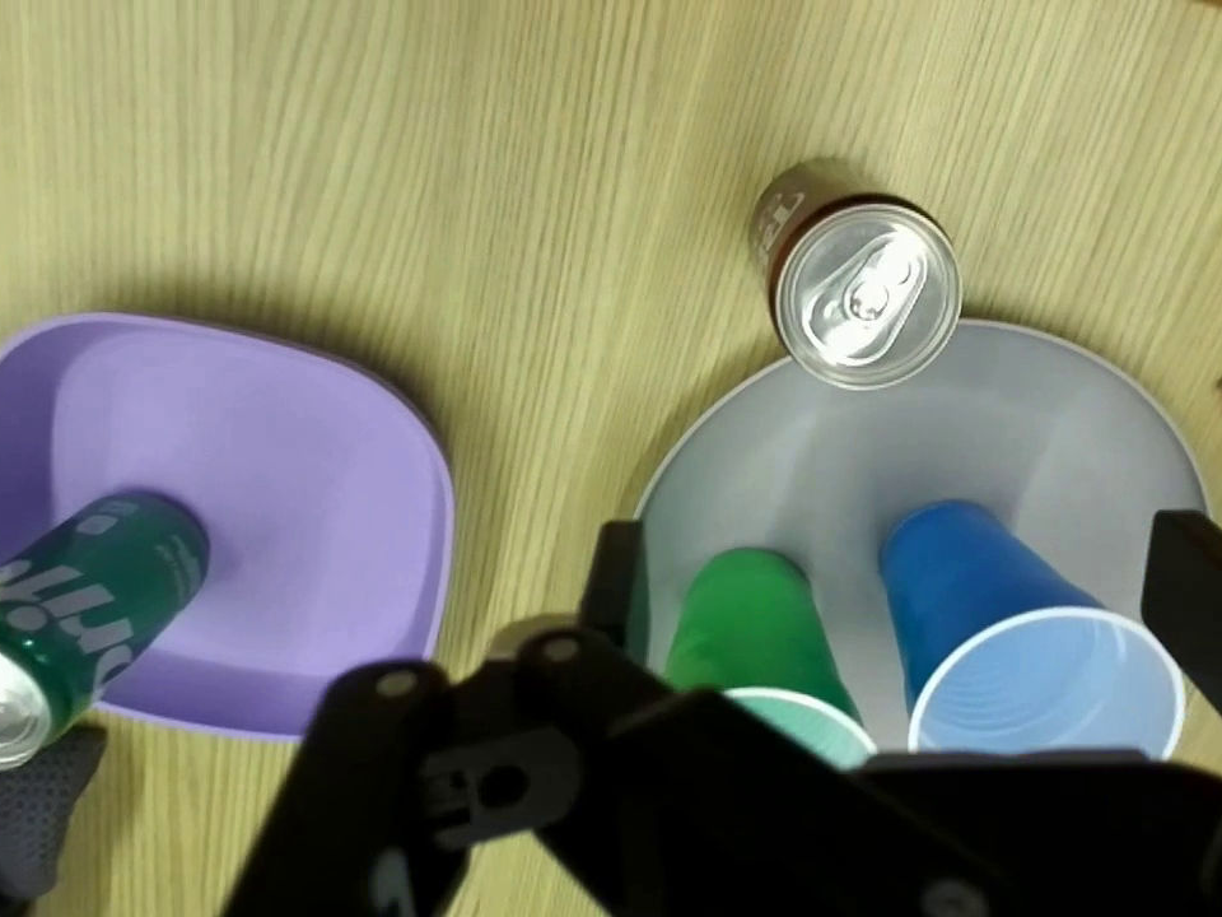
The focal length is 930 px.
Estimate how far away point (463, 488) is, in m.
0.40
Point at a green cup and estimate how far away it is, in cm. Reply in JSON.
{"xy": [750, 651], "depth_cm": 31.9}
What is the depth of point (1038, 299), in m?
0.37
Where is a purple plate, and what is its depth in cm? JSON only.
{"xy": [196, 412], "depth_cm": 37.8}
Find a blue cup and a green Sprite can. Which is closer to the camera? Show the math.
Blue cup: at (1039, 673), depth: about 36.3 cm
Green Sprite can: at (9, 664), depth: about 29.7 cm
Comparison: 29.7 < 36.3
Closer: green Sprite can
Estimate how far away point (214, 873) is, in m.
0.47
